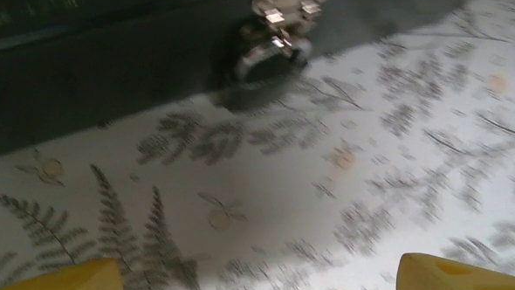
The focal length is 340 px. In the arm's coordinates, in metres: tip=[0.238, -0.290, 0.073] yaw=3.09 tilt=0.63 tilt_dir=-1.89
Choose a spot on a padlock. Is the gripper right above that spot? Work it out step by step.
Padlock: at (281, 23)
Spot straight below the gripper: (233, 244)
Offset right in the picture ≈ 0.005 m
Offset up in the picture ≈ 0.068 m
Picture right, in the arm's axes = (cos(yaw), sin(yaw)) = (cos(3.09), sin(3.09)) = (-0.999, 0.052)
Picture up, in the arm's axes = (-sin(yaw), cos(yaw)) = (-0.052, -0.999)
Move = offset right × picture right + offset up × picture up = 0.005 × (-0.999, 0.052) + 0.068 × (-0.052, -0.999) = (-0.009, -0.068) m
New position = tip + move = (0.238, -0.290) + (-0.009, -0.068) = (0.229, -0.358) m
Length of the move = √((-0.009)² + (-0.068)²) = 0.069 m
Lined up (within 0.02 m)? 0.069 ≥ 0.02, so no
